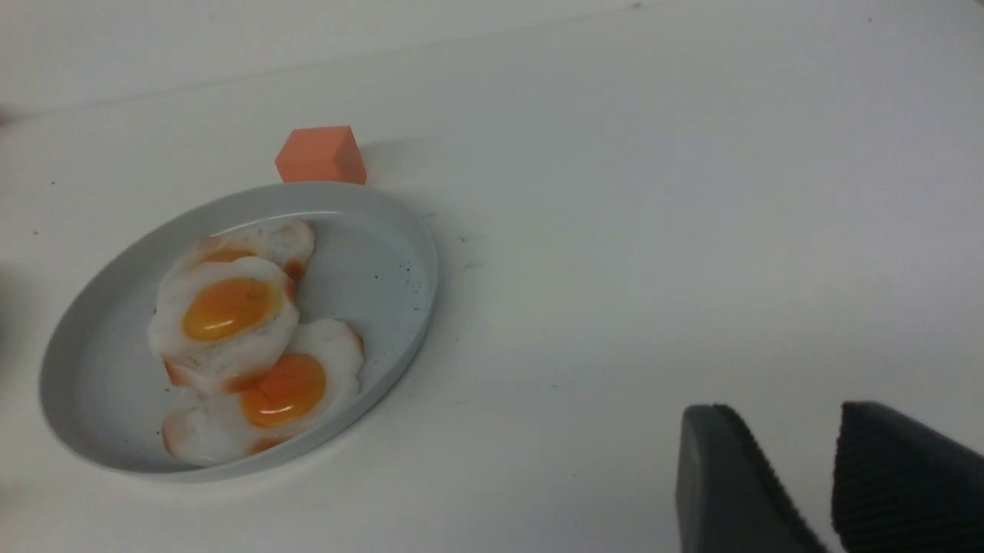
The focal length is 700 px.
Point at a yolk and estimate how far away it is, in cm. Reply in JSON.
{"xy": [285, 394], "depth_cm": 29.7}
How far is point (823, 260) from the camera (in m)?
0.32
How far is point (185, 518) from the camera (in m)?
0.28
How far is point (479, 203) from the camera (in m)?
0.39
